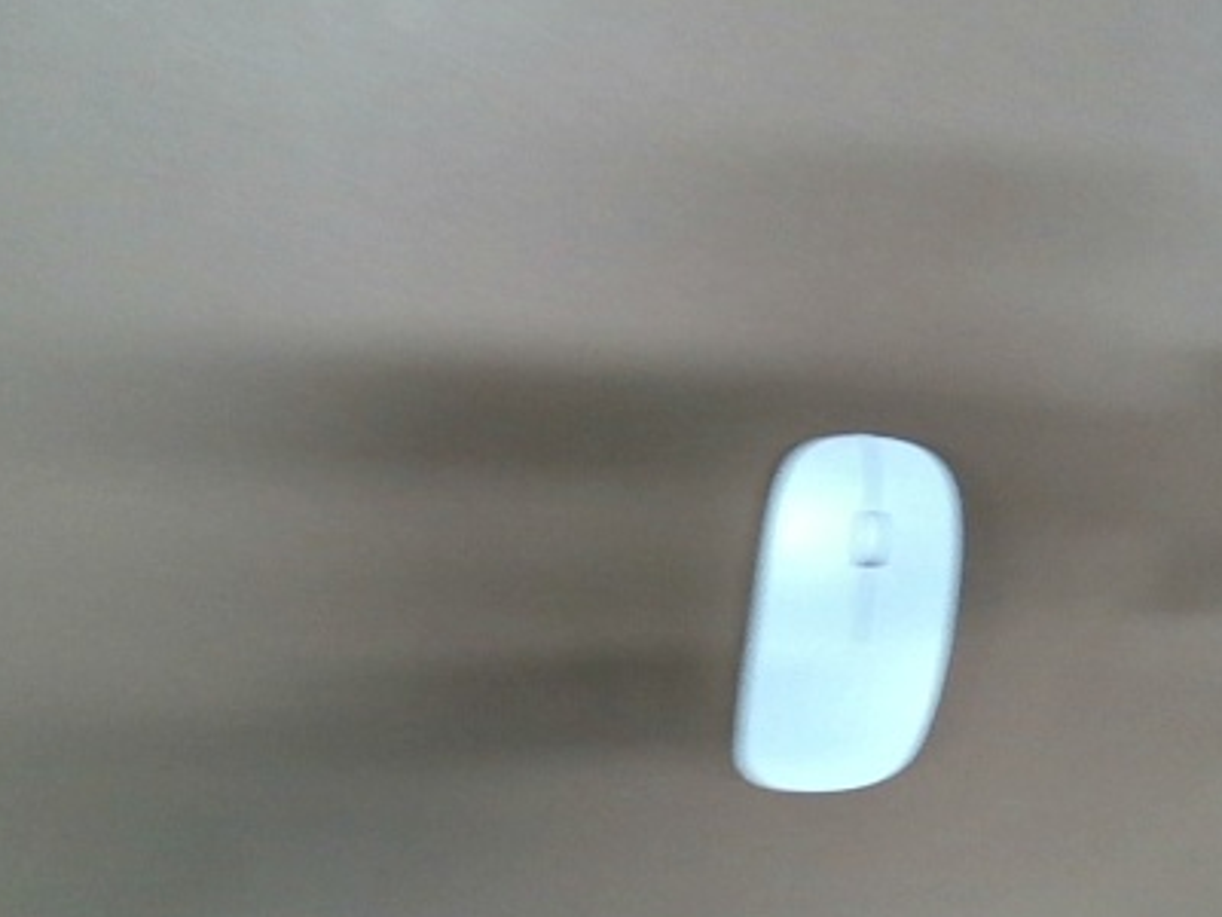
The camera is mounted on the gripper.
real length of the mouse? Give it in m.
0.110 meters
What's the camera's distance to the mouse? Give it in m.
0.336 meters
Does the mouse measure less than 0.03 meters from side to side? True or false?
false
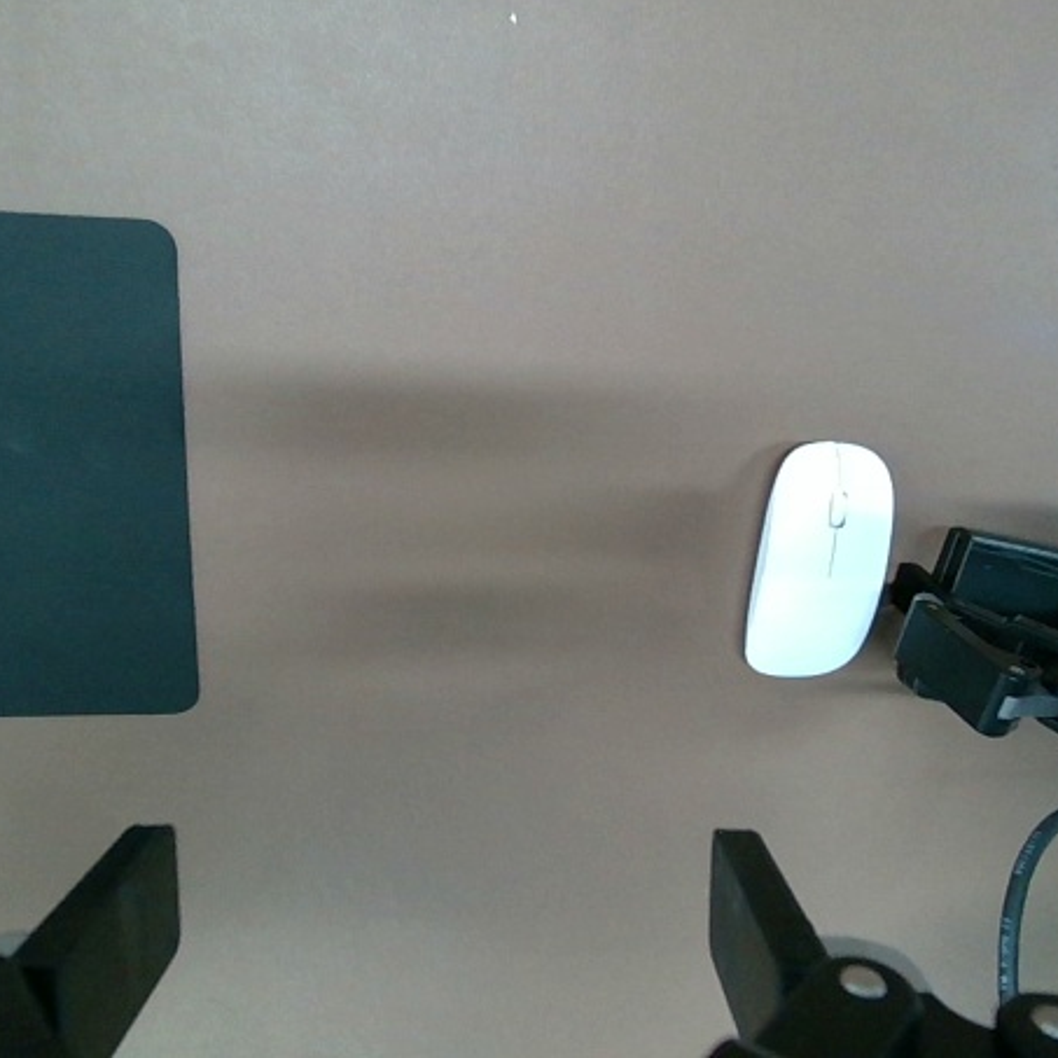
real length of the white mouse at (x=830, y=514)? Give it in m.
0.110 meters
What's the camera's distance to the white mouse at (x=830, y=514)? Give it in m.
0.388 meters
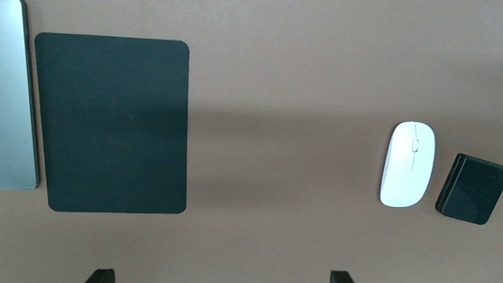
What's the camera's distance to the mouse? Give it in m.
0.437 meters
